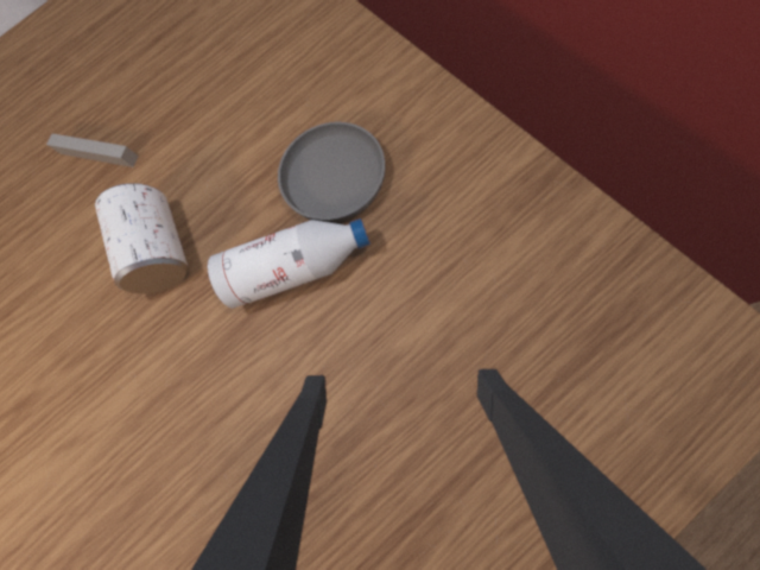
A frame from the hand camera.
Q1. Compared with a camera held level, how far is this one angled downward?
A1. About 72°

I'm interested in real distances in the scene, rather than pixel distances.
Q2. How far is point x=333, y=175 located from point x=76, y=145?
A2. About 14.2 inches

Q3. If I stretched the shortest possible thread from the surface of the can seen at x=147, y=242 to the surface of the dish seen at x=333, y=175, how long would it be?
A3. About 5.2 inches

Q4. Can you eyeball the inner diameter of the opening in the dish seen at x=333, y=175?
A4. About 4.9 inches

